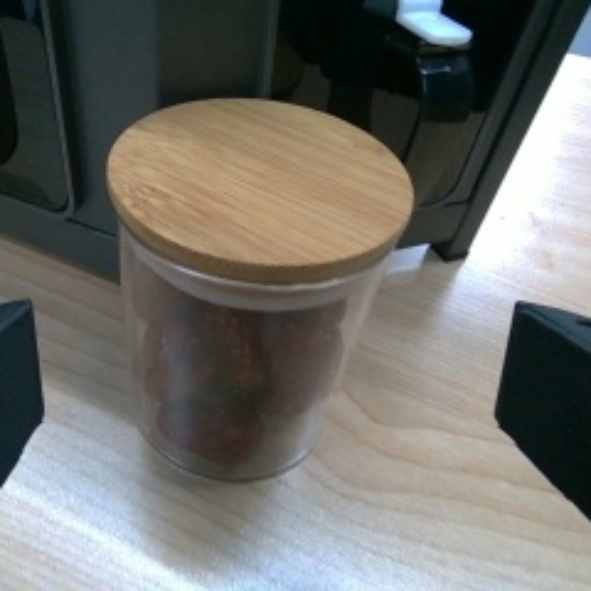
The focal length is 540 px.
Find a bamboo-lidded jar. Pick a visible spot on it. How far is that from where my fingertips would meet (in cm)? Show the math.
Where the fingertips would meet: at (263, 327), depth ≈ 11.2 cm
Bamboo-lidded jar: at (262, 193), depth ≈ 9.0 cm
Ahead = object depth - fingertip depth = 9.0 - 11.2 = -2.2 cm
Right of the fingertips ≈ -0.2 cm
Down from the fingertips ≈ -2.4 cm
Straight-line distance = √(ahead² + right² + down²) = √((-2.2)² + (-0.2)² + (-2.4)²) = 3.3 cm
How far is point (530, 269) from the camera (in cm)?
19.0
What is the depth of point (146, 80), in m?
0.110
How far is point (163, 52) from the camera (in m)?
0.106
